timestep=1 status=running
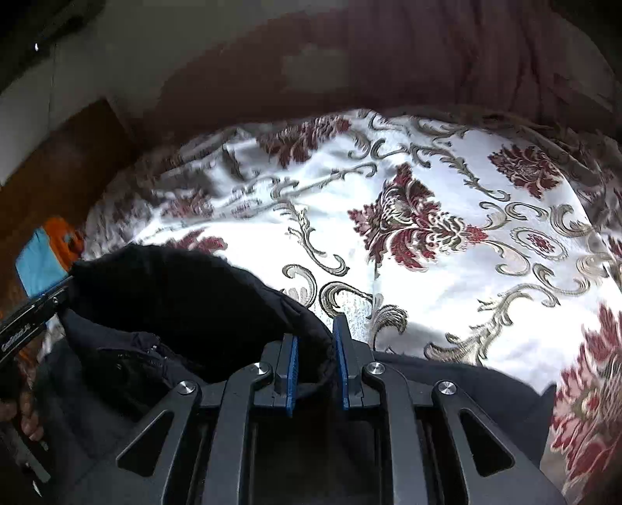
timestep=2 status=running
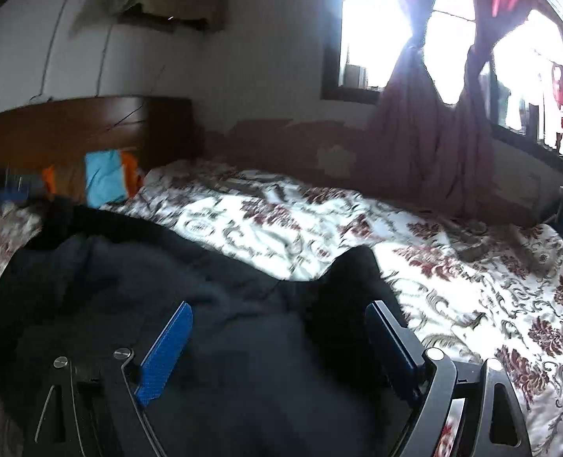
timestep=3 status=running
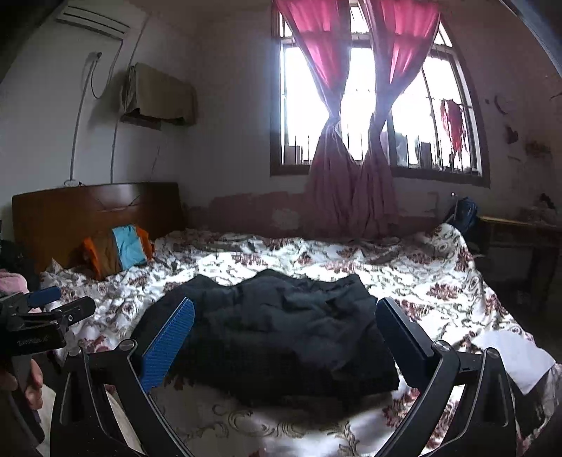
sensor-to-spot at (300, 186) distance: 152.7 cm
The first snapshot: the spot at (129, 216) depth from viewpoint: 57.2 cm
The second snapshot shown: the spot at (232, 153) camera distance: 138.1 cm
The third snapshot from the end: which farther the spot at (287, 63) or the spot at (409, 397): the spot at (287, 63)
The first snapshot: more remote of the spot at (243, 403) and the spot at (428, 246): the spot at (428, 246)
